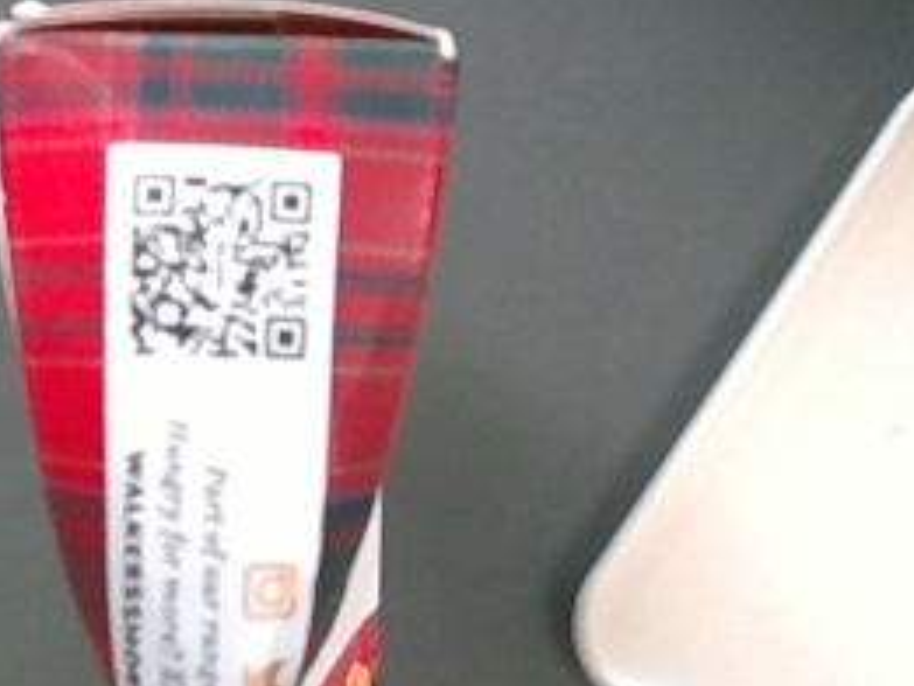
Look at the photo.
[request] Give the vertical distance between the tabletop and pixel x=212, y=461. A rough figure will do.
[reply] Measured up from the tabletop, pixel x=212, y=461 is at 364mm.
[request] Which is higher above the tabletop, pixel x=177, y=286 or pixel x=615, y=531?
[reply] Of pixel x=177, y=286 and pixel x=615, y=531, pixel x=177, y=286 is higher.
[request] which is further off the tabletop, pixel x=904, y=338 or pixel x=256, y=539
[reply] Of pixel x=904, y=338 and pixel x=256, y=539, pixel x=256, y=539 is higher.
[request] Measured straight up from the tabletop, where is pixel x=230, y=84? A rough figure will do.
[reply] Relative to the tabletop, the height of pixel x=230, y=84 is 358mm.
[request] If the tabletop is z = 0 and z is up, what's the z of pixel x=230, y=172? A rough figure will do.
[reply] Relative to the tabletop, the height of pixel x=230, y=172 is 360mm.
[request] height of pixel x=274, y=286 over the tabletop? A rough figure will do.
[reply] Pixel x=274, y=286 is 361mm above the tabletop.
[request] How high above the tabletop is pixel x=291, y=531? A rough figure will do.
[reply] Measured up from the tabletop, pixel x=291, y=531 is at 363mm.
